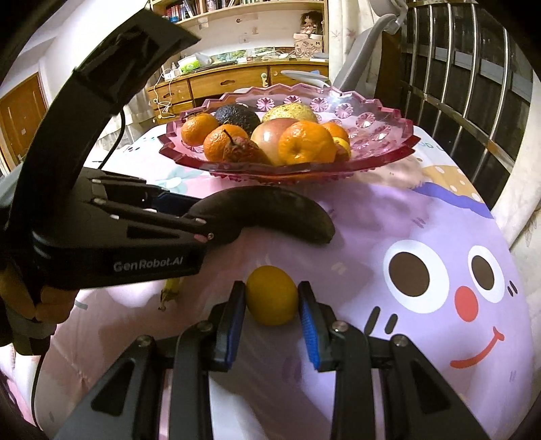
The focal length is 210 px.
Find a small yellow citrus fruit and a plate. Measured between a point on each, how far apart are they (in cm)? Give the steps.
Small yellow citrus fruit: pixel (271, 305), depth ~ 10.1 cm
Plate: pixel (389, 159), depth ~ 11.6 cm
Gap across the image ~ 11.6 cm
Depth gap = 11.6 - 10.1 = 1.5 cm
Distance = sqrt(gap across the image**2 + depth gap**2) = sqrt(11.6**2 + 1.5**2) = 11.7 cm
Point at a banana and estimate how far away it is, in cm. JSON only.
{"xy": [271, 210], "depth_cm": 15.5}
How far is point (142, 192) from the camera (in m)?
0.135
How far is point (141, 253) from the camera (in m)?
0.068
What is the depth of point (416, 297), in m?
0.120
